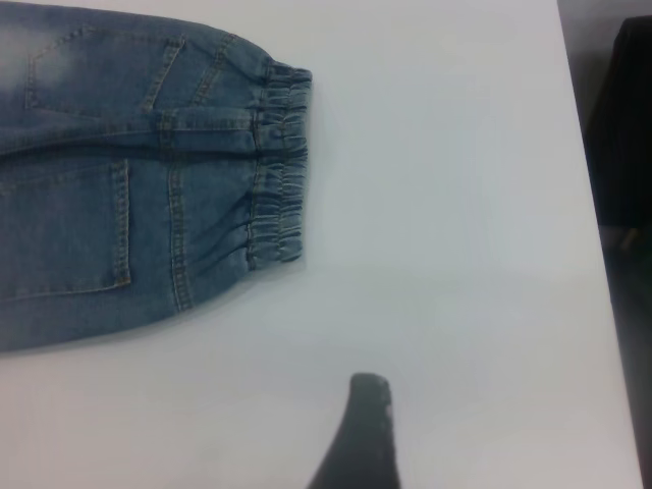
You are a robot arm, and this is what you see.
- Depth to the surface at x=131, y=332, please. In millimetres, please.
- Roughly 438 mm.
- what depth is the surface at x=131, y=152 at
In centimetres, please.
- Roughly 50.7 cm from the viewpoint.
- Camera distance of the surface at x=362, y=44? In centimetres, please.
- It's roughly 60.5 cm from the lens.
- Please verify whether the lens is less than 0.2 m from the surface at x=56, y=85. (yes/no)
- no
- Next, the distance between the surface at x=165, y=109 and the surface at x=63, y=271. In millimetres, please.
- Somewhere around 156 mm.
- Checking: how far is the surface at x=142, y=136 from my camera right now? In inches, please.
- Roughly 19.8 in from the viewpoint.
